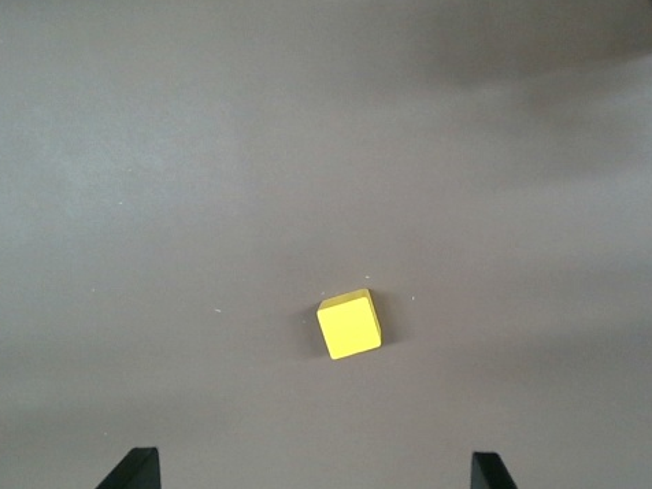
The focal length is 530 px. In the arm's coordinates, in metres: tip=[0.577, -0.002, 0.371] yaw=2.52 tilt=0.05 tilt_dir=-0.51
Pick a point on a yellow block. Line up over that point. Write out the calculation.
Yellow block: pixel (347, 317)
Going straight down, the gripper lands at: (358, 286)
Offset right in the image ≈ -0.008 m
Offset up in the image ≈ -0.021 m
Image right, in the arm's axes = (cos(yaw), sin(yaw)) = (cos(2.52), sin(2.52)) = (-0.813, 0.582)
Image up, in the arm's axes = (-sin(yaw), cos(yaw)) = (-0.582, -0.813)
Move = offset right * image right + offset up * image up = -0.008 * (-0.813, 0.582) + (-0.021) * (-0.582, -0.813) = (0.019, 0.012) m
New position = tip + move = (0.577, -0.002) + (0.019, 0.012) = (0.596, 0.010) m
Length of the move = sqrt(0.019^2 + 0.012^2) = 0.022 m
Lined up to begin with (within 0.02 m)? 0.022 >= 0.02, so no
